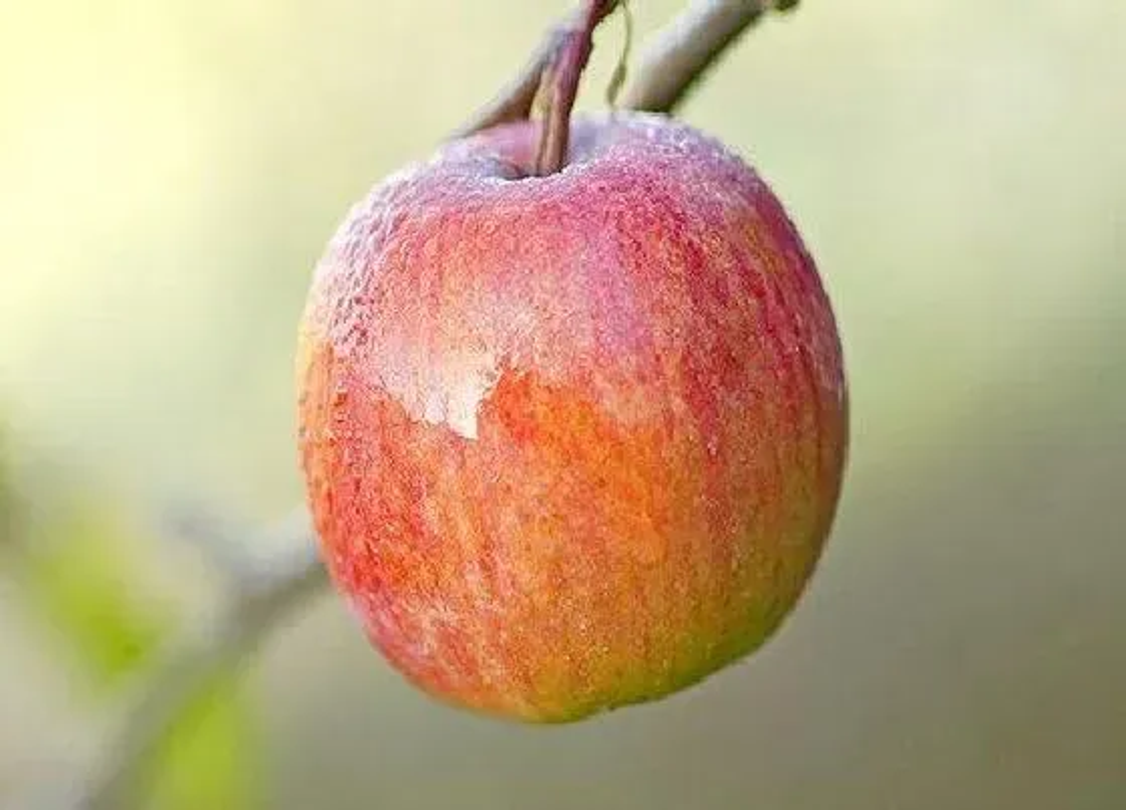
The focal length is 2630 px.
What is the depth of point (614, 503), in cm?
33.7
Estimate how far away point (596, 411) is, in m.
0.334
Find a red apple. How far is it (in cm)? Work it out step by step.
Location: (572, 415)
Edges: (535, 716), (602, 119)
Apparent span = √((602 − 535)² + (716 − 119)²) = 601 px
Real span ≈ 7.8 cm
Distance from the camera = focal length × real span / apparent span = 2630 × 7.8 / 601 = 34.1 cm
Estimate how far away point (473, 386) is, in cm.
33.4
